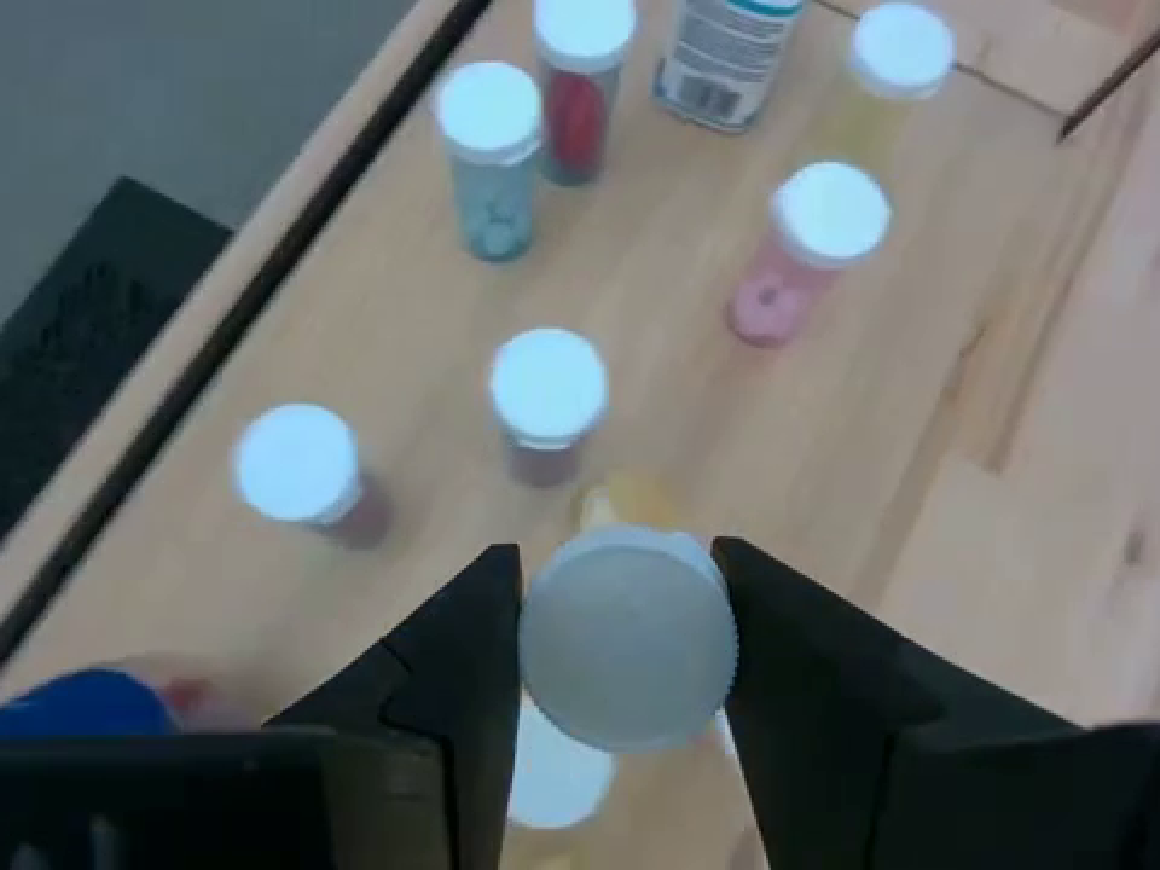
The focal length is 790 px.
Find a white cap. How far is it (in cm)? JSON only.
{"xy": [627, 641], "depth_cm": 9.0}
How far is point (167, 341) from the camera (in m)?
0.276
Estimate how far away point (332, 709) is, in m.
0.061
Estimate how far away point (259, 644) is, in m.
0.215
